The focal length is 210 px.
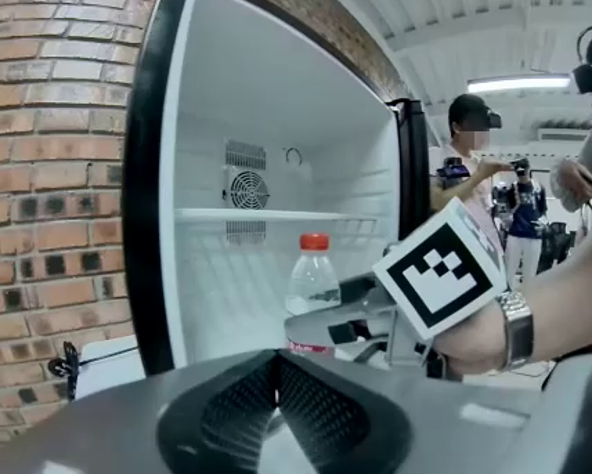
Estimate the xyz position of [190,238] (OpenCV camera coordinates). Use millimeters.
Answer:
(-170, 1, 310)

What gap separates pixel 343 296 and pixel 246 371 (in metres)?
0.199

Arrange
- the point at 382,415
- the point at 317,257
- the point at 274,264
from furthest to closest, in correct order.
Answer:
the point at 274,264
the point at 317,257
the point at 382,415

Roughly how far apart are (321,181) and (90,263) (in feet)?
1.764

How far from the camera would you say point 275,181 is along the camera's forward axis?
0.427 m

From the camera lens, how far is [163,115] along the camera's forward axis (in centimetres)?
10.0

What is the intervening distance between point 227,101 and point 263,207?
19.8cm

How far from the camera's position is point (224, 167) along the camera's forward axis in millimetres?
347

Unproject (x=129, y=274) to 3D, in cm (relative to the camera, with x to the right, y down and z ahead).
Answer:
(-9.2, 2.0, 9.3)

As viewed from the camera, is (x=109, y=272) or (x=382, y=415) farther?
(x=109, y=272)

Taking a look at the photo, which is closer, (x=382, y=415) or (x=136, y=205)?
(x=382, y=415)

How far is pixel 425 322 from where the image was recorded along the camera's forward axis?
123 mm

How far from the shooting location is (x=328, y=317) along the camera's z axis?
17.8cm

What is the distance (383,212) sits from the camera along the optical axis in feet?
1.252

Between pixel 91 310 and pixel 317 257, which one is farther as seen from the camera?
pixel 91 310

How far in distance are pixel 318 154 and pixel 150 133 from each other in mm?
424

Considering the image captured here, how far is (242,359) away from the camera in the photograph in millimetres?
85

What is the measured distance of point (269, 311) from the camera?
43.0 centimetres

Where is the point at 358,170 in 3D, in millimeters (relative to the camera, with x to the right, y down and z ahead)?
(128, -134, 411)

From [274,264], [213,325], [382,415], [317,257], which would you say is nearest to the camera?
[382,415]

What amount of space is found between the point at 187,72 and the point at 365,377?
13.06 inches

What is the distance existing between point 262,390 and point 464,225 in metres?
0.147

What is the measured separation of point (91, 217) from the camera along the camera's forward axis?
1.019 feet
